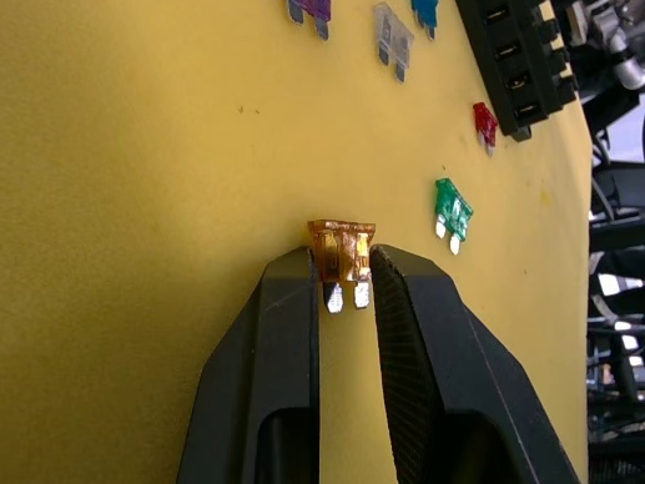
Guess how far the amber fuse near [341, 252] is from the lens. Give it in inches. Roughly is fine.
Its depth is about 4 inches.
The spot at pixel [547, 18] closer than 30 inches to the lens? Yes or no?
yes
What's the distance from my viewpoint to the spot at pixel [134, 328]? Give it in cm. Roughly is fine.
It's about 7 centimetres away.
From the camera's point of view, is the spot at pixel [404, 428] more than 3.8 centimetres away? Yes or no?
yes
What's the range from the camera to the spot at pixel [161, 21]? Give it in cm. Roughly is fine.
I'd estimate 9 centimetres.
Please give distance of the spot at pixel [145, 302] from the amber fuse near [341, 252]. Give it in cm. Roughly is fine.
I'd say 4 centimetres.
